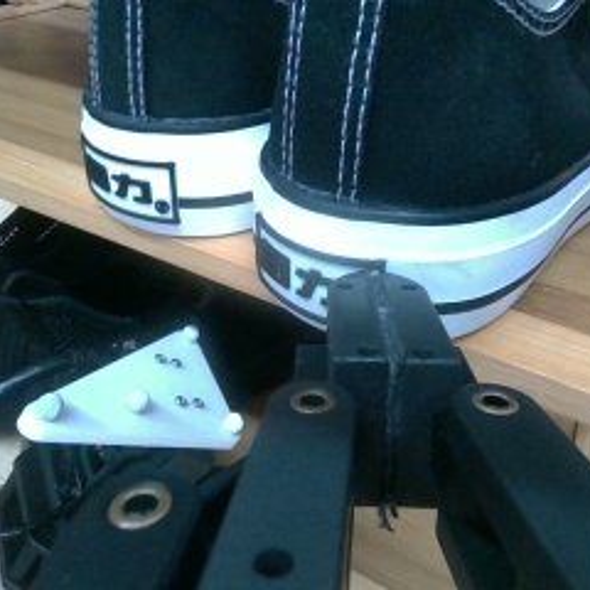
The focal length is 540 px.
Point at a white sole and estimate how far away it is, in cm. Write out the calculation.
Location: (168, 178)
Endpoints: (166, 235), (173, 134)
Span in pixels = √((173 - 166)² + (235 - 134)²) = 101 px
Actual span ≈ 3.0 cm
Distance = focal length · actual span / span in pixels = 540 · 3.0 / 101 = 16.0 cm
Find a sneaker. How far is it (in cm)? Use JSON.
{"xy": [480, 116], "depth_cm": 12.2}
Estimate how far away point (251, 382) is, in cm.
33.8
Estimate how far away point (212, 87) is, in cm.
14.7
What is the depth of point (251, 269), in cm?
15.5
